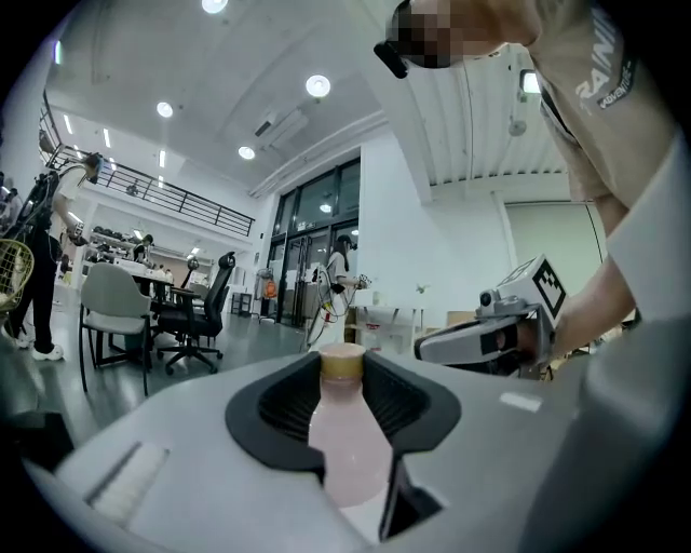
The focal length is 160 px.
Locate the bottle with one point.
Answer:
(348, 433)

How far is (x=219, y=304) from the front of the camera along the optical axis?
137.9 cm

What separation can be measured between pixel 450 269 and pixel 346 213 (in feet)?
8.501

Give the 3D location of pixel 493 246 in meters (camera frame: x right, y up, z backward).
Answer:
(2.096, 0.395, -1.804)

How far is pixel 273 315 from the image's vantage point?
4534 millimetres

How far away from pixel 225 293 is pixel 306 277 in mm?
2326

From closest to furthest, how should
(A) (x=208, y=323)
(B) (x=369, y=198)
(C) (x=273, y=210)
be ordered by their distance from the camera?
(A) (x=208, y=323) < (B) (x=369, y=198) < (C) (x=273, y=210)

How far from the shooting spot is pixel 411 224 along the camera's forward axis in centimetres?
254.7

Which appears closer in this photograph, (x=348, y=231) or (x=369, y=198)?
(x=369, y=198)

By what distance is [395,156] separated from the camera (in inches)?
115.56

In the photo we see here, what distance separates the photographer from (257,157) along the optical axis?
14.906 feet

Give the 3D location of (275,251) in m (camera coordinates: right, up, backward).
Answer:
(-2.283, 0.791, -5.152)

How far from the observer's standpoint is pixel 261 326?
3.680m

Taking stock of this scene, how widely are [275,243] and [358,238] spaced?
335.9 centimetres

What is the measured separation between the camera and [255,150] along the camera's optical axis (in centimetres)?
428.3

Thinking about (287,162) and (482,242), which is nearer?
(482,242)

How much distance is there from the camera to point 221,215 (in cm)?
483.1

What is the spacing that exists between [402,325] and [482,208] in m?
2.150
